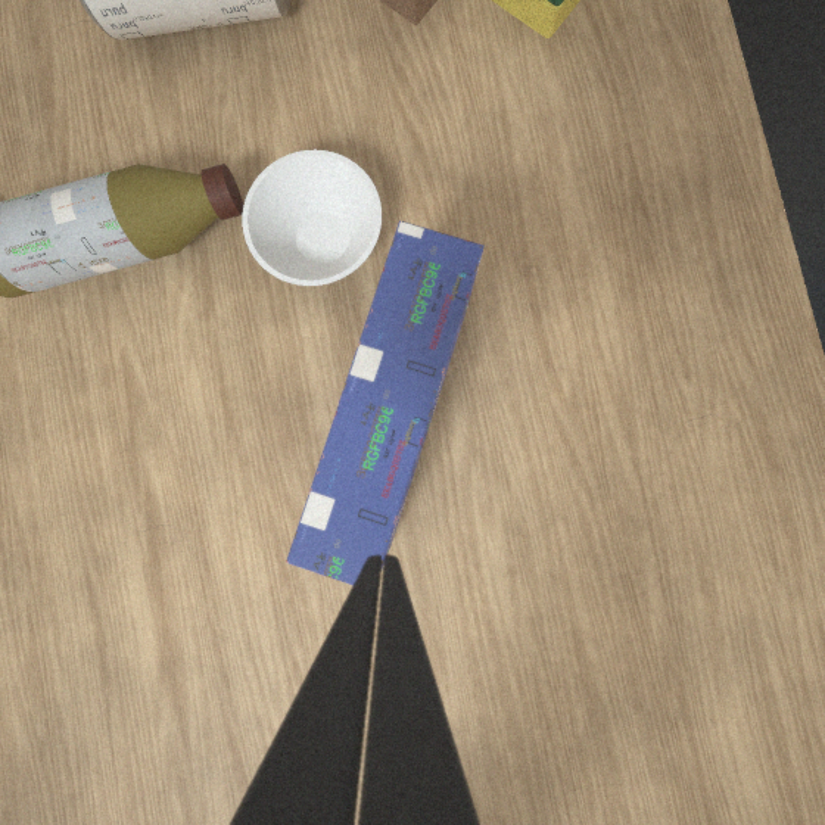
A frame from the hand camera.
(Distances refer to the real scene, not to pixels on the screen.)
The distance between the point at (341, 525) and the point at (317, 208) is 0.22 m.
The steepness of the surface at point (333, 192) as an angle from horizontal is 52 degrees.
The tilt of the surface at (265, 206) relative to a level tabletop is 55 degrees.
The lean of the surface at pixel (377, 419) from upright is 90 degrees.
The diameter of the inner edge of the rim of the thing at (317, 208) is 0.08 m.
